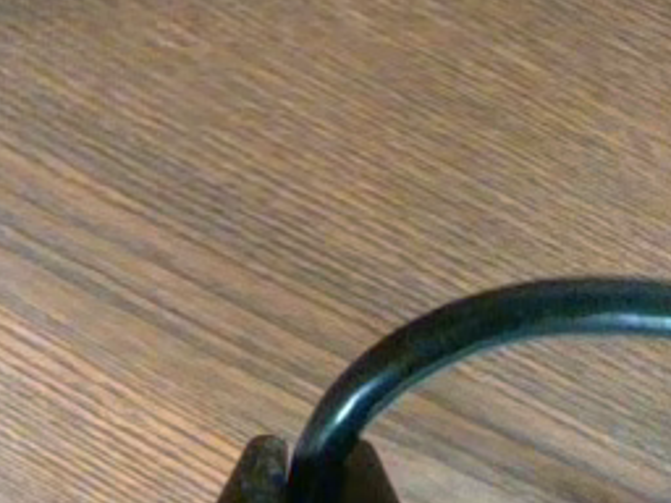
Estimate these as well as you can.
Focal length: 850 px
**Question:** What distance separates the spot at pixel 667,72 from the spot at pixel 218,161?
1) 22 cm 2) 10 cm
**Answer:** 2

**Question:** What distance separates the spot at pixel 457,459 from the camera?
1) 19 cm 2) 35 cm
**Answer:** 1

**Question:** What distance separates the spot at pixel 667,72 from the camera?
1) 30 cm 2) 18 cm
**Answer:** 2

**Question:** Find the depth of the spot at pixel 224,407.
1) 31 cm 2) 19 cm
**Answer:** 2

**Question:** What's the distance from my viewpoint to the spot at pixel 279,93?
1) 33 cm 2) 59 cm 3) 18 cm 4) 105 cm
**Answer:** 3

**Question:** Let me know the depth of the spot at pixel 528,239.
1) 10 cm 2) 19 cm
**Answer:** 2

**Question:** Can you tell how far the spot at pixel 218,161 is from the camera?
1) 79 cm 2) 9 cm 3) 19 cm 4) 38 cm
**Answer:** 3

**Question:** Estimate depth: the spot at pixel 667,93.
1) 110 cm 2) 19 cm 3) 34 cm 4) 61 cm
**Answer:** 2

